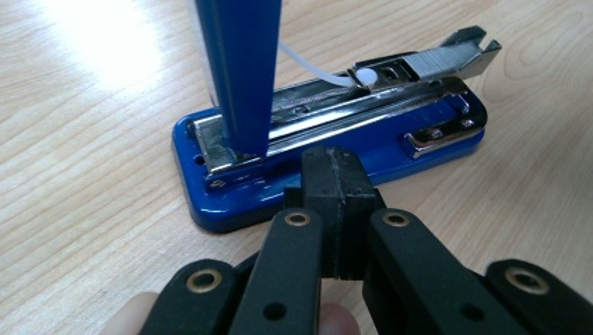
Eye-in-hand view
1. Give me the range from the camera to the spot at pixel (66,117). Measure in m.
The camera is 0.125 metres from the spot at pixel (66,117).
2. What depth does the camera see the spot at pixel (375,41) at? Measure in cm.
That's 17.8 centimetres.
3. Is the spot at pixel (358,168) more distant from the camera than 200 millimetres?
no
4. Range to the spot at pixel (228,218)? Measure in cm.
Depth: 10.0 centimetres.
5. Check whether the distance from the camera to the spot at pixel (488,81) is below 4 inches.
no
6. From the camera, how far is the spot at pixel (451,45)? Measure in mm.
The spot at pixel (451,45) sits about 123 millimetres away.
